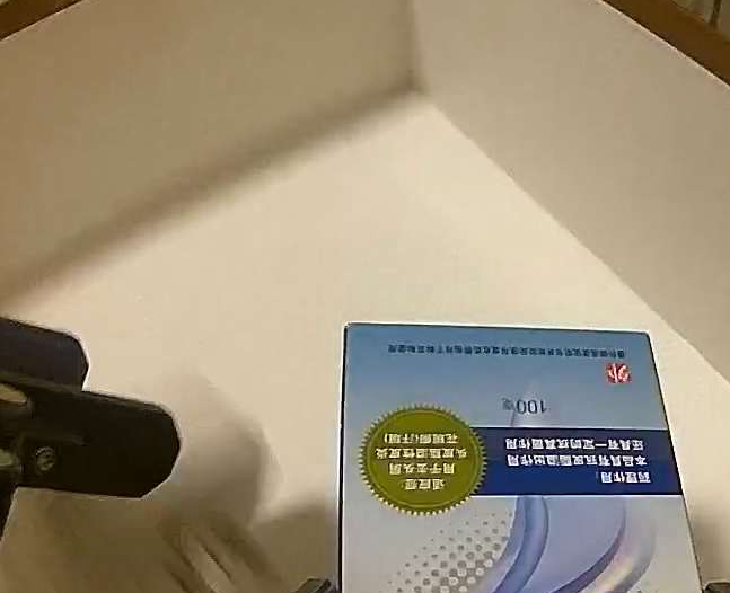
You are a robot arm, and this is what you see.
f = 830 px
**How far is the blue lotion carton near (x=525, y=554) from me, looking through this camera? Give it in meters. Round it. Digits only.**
0.12

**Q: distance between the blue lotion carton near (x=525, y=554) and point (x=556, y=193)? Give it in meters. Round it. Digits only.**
0.21

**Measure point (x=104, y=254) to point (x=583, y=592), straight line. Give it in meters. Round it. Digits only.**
0.27

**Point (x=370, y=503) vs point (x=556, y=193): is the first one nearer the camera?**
yes

